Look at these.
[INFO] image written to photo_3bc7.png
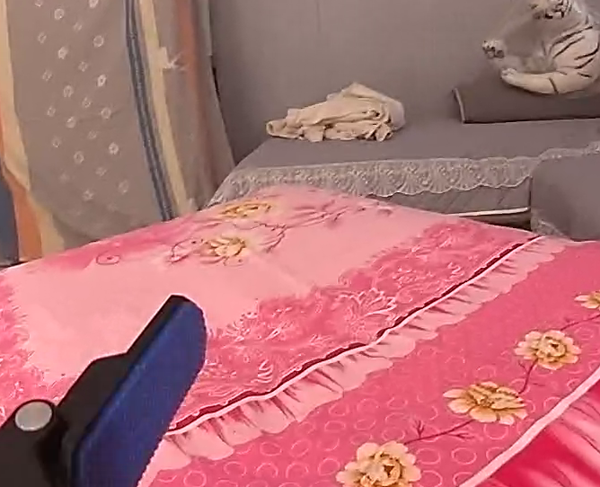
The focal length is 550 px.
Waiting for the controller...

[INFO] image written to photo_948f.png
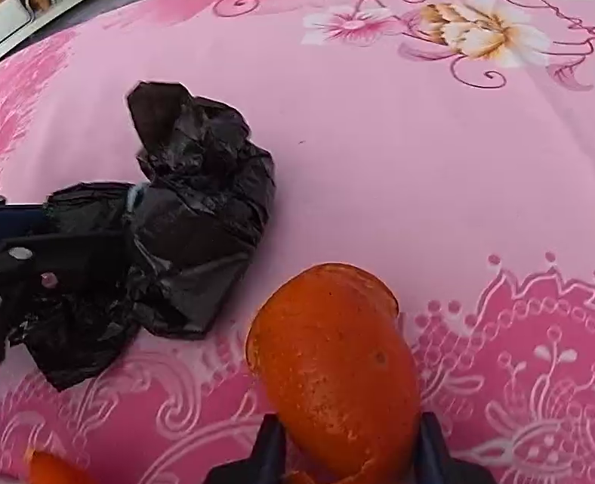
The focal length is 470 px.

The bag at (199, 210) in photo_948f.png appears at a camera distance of 0.14 m.
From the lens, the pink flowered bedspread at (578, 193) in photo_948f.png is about 0.16 m away.
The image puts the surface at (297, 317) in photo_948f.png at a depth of 0.11 m.
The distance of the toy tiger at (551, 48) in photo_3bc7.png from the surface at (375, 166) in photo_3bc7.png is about 1.10 m.
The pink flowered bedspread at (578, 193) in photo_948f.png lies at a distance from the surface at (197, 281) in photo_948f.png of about 0.15 m.
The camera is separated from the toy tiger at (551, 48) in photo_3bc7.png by 2.05 m.
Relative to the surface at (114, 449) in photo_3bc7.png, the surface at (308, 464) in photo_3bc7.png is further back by 0.25 m.
